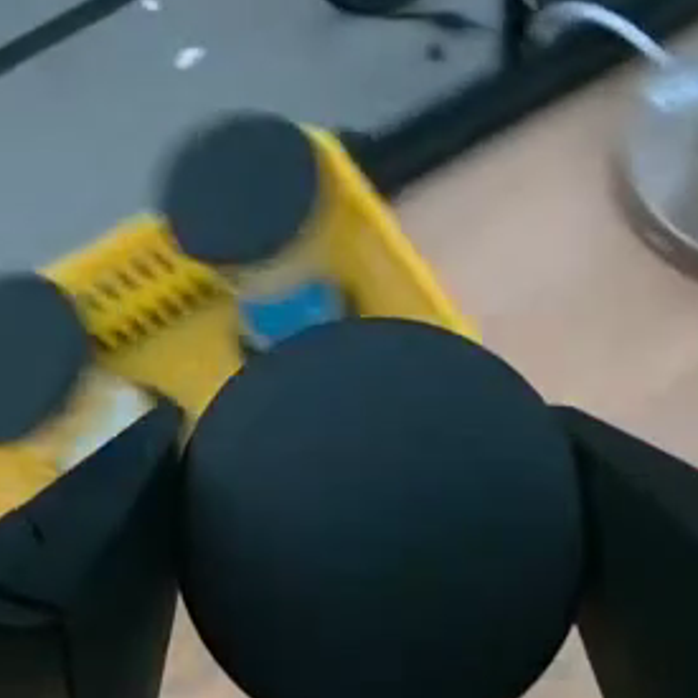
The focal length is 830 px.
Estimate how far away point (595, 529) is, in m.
0.089
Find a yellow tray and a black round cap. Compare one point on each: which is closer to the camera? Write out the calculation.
Yellow tray: pixel (153, 298), depth ≈ 28.0 cm
Black round cap: pixel (376, 574), depth ≈ 8.3 cm
Depths: 8.3 < 28.0
Closer: black round cap
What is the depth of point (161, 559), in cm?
8.7
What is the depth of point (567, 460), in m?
0.087
